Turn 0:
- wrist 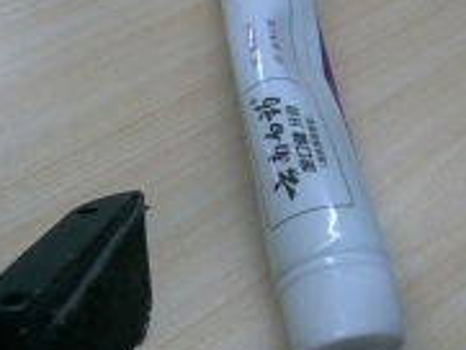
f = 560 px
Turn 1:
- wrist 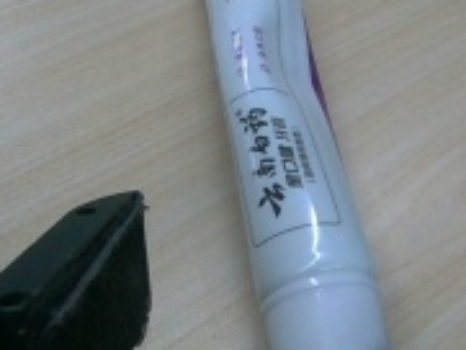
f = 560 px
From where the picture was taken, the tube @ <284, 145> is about 5.6 inches away.
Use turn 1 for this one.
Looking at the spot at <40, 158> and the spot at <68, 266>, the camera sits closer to the spot at <68, 266>.
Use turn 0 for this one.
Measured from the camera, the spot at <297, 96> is 6.1 inches away.
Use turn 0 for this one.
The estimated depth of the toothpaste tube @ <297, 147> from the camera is 5.7 inches.
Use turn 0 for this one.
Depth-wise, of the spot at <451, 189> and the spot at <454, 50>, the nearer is the spot at <451, 189>.
